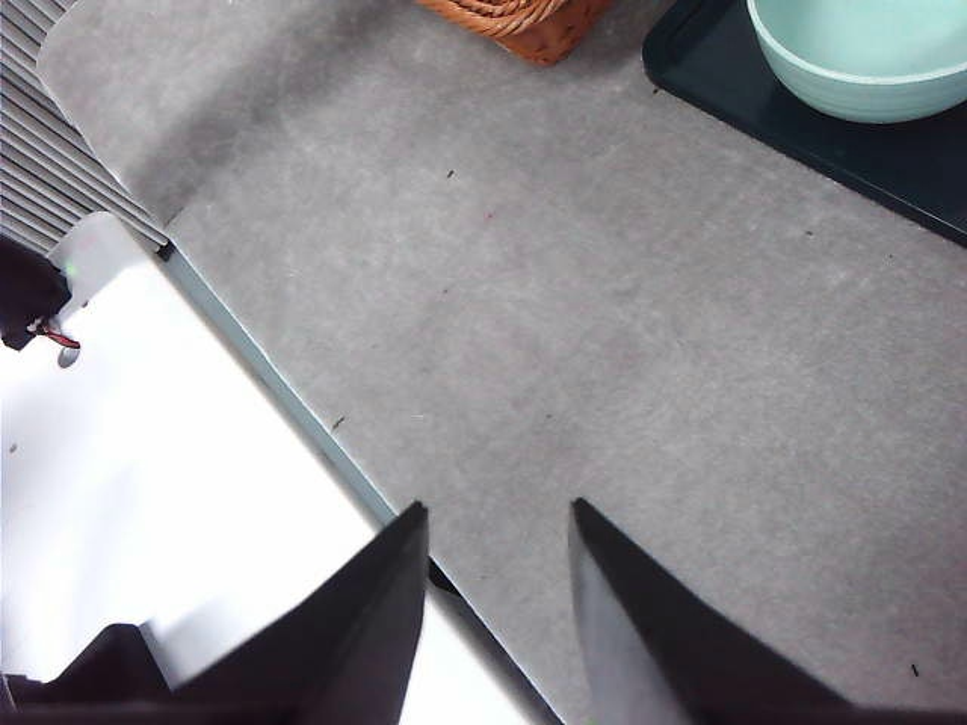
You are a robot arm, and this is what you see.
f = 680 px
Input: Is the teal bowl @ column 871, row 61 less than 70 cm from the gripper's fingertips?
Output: yes
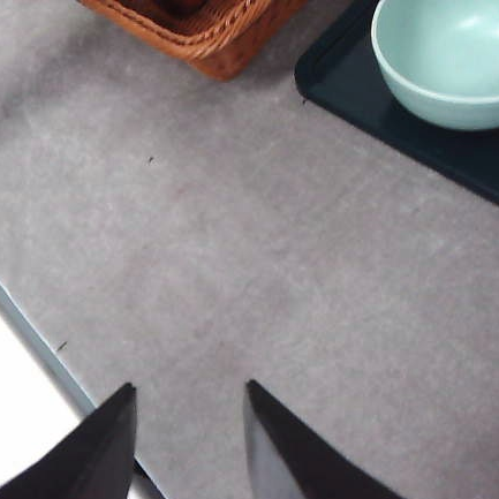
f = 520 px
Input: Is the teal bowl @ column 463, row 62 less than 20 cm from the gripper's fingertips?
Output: no
